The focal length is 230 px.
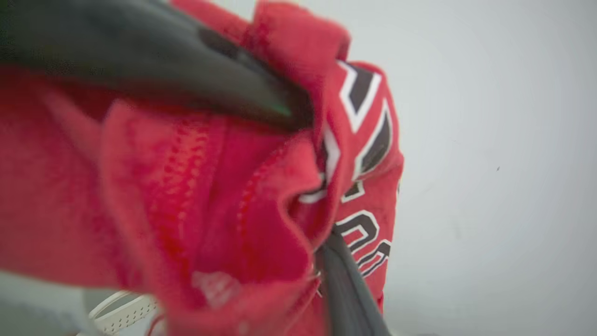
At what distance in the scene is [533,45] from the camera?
39.6cm

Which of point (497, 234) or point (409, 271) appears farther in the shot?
point (409, 271)

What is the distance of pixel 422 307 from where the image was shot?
0.618 metres

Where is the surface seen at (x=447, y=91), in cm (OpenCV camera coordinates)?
(32.8, -20.2, 48.3)

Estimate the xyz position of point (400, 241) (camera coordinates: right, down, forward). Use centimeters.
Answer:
(27.8, 15.4, 60.5)

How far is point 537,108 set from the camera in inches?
16.40

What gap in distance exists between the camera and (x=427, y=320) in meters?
0.618

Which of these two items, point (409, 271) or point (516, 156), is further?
point (409, 271)

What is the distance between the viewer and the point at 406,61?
505 millimetres

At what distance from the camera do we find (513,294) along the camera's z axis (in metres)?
0.504

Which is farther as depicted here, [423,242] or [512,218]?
[423,242]

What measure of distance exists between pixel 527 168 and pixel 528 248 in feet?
0.586

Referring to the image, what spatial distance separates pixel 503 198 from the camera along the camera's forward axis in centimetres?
47.7

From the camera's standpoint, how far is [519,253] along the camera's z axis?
1.585 ft

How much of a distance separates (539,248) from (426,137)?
346 mm

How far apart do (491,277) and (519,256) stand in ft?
0.261

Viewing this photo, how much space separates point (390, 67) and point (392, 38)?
61 millimetres

